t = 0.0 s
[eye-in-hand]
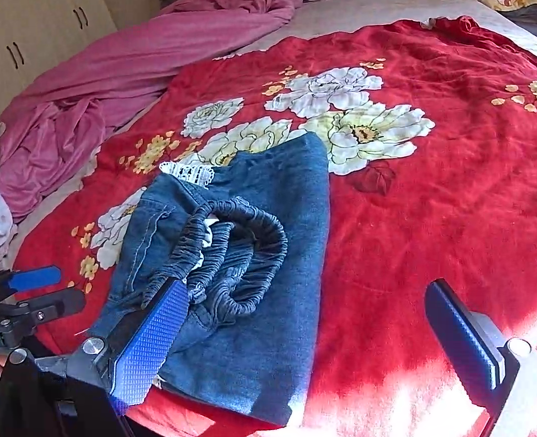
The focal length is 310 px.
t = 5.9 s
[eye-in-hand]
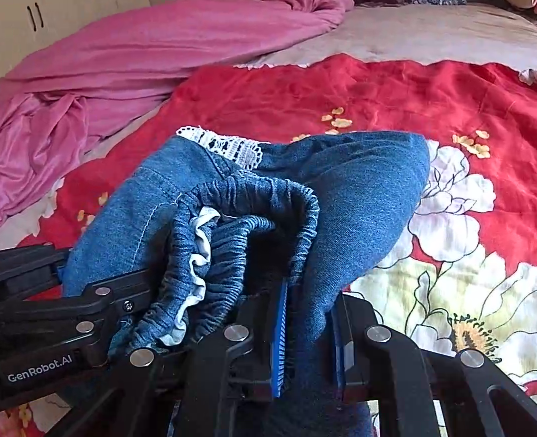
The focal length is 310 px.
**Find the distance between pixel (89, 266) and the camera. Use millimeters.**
~138 mm

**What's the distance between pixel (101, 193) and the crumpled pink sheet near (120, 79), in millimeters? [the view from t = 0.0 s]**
~461 mm

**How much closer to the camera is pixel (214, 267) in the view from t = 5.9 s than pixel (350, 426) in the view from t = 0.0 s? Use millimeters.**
31 mm

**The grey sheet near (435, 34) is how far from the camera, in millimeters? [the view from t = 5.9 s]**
~645 mm

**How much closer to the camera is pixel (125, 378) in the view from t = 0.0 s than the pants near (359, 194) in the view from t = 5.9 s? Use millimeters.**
51 mm

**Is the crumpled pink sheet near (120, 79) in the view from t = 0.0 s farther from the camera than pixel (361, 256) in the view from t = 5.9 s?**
Yep

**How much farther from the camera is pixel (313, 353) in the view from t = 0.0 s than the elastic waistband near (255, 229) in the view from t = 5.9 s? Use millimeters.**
55 mm

